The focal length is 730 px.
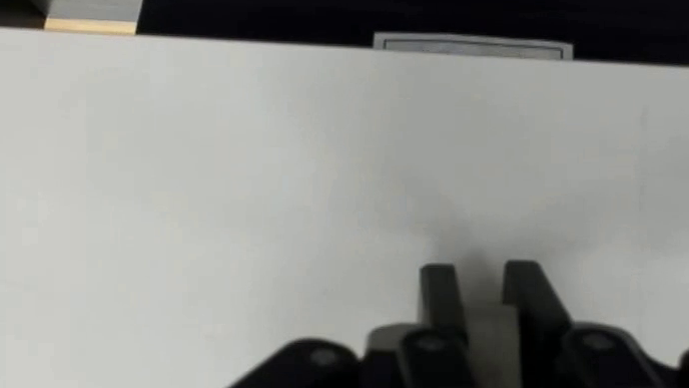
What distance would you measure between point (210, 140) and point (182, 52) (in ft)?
0.096

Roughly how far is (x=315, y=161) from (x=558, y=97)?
70mm

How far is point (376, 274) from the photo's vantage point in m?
0.194

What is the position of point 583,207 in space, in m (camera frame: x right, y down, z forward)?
(0.064, 0.004, 0.197)

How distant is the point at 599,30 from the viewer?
33.6 centimetres

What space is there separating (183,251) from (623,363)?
4.73 inches

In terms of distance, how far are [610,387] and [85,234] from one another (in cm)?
14.5

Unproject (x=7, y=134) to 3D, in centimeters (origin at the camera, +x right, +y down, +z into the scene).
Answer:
(-9.7, -1.7, 21.3)

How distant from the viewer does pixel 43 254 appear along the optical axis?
201mm

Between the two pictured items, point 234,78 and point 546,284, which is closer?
point 546,284

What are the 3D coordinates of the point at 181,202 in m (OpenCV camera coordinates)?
(-0.045, 0.002, 0.204)

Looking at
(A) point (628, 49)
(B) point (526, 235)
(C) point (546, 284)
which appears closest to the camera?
(C) point (546, 284)

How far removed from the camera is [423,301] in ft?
0.486

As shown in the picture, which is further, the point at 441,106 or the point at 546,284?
the point at 441,106

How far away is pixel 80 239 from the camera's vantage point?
0.662 ft

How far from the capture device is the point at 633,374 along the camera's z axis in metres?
0.117

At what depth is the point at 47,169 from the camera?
20.9 centimetres

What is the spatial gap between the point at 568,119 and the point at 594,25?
0.500 feet

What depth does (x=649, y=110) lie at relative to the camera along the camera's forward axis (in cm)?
20.4

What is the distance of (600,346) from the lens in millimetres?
126

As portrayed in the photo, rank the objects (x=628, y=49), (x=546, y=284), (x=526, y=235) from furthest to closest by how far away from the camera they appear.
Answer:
(x=628, y=49) > (x=526, y=235) > (x=546, y=284)

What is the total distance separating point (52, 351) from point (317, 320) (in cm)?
7.1
